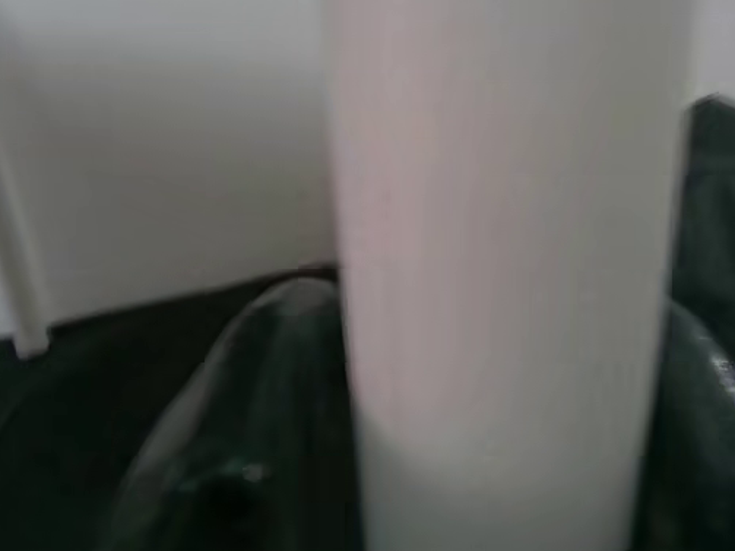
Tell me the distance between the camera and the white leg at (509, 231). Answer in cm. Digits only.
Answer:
5.4
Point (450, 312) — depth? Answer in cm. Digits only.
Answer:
5.5
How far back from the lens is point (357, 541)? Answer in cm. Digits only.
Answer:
6.8
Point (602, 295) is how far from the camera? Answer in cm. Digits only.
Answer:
5.6
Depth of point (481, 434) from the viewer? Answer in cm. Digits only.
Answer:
5.8
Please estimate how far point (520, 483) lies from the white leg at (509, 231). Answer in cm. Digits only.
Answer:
2.6
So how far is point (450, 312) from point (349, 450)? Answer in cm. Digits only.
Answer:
2.0
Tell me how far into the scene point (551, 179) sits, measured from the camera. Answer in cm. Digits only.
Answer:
5.4
